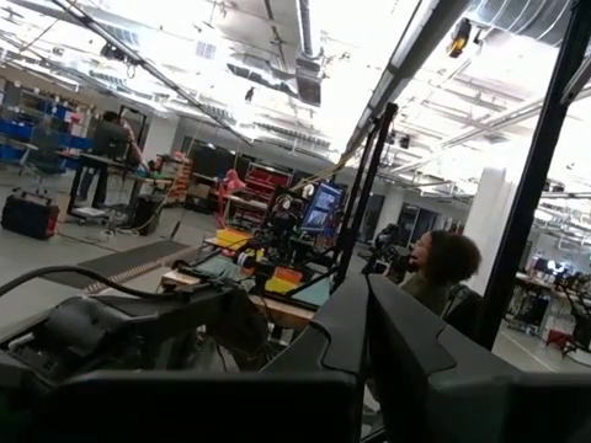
- Please tell me the depth of the spot at (289, 108) as seen from the camera.
A: 11.71 meters
B: 5.59 meters
- B: 5.59 meters
- Depth of the spot at (193, 180) from the viewer?
A: 3.73 meters
B: 6.16 meters
C: 10.17 meters
- B: 6.16 meters
- how far is it the spot at (526, 65) to the spot at (86, 71)
A: 5.50 meters
B: 8.80 meters
- A: 5.50 meters
- The spot at (86, 71) closer than 3 meters to the lens?
A: No
B: Yes
- A: No
- Give an estimate of the distance between the spot at (289, 108) and the spot at (193, 180).
A: 0.83 meters
B: 1.81 meters
C: 3.95 meters
- B: 1.81 meters
- Work out whether the spot at (3, 259) or the spot at (554, 238) is the more distant one.
A: the spot at (3, 259)
B: the spot at (554, 238)
- B: the spot at (554, 238)
- As seen in the photo, which lies farther from the camera: the spot at (350, 113) or the spot at (526, 65)?
A: the spot at (350, 113)
B: the spot at (526, 65)
- A: the spot at (350, 113)
